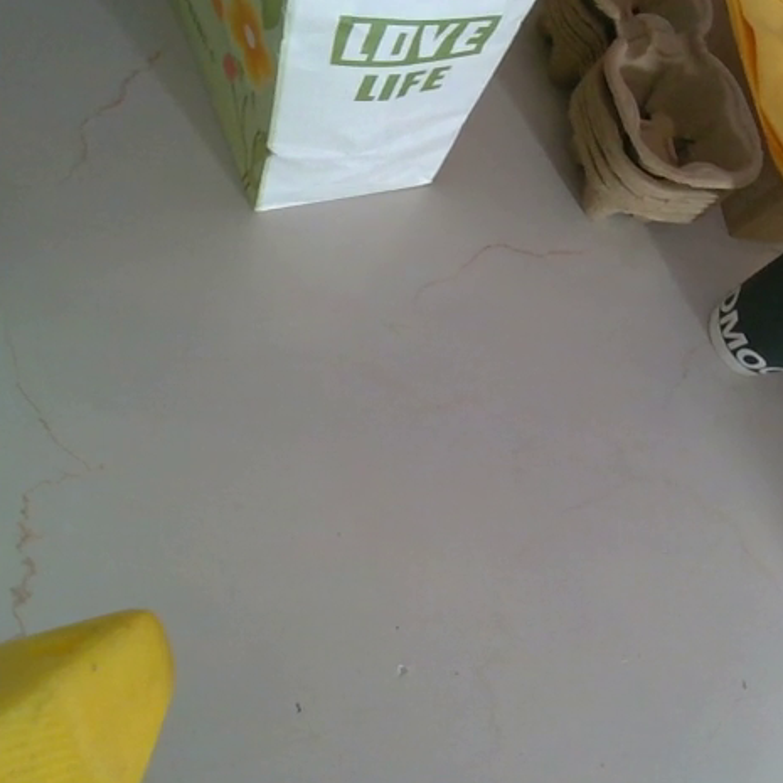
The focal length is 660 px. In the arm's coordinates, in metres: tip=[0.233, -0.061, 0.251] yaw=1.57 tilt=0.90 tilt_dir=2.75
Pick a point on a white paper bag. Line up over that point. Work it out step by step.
White paper bag: at (346, 93)
Going straight down, the gripper lands at: (272, 645)
Gap right in the picture ≈ -0.006 m (measured parallel to the ground, though from here the point appears right of the landing spot)
Gap up in the picture ≈ 0.223 m
Picture right, in the arm's axes = (cos(yaw), sin(yaw)) = (cos(1.57), sin(1.57)) = (0.001, 1.000)
Picture up, in the arm's axes = (-sin(yaw), cos(yaw)) = (-1.000, 0.001)
Move = gap right × picture right + gap up × picture up = -0.006 × (0.001, 1.000) + 0.223 × (-1.000, 0.001) = (-0.223, -0.006) m
New position = tip + move = (0.233, -0.061) + (-0.223, -0.006) = (0.010, -0.067) m
Distance to move = √((-0.223)² + (-0.006)²) = 0.223 m
Lined up already (within 0.02 m)? 0.223 ≥ 0.02, so no
